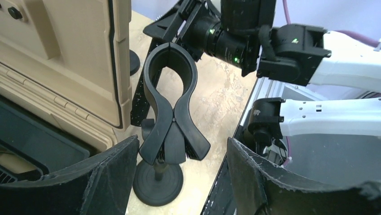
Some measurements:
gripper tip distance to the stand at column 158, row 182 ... 12.0 inches
